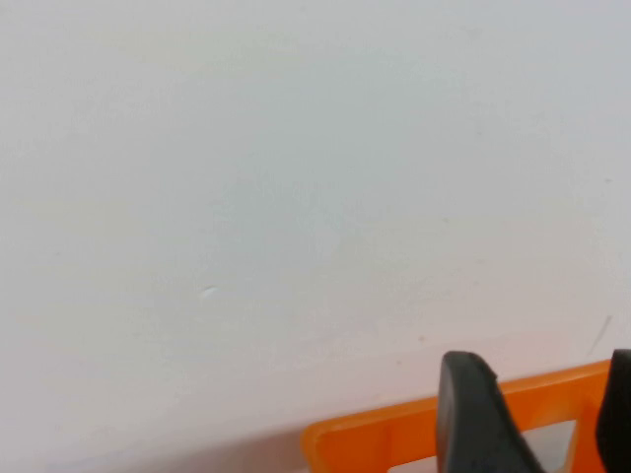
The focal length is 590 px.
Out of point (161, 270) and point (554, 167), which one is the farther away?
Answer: point (554, 167)
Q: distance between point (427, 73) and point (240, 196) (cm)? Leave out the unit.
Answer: 8.8
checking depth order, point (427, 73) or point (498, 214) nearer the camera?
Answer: point (427, 73)
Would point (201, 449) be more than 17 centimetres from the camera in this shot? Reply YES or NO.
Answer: YES.
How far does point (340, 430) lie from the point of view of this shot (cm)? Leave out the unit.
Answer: 24.3
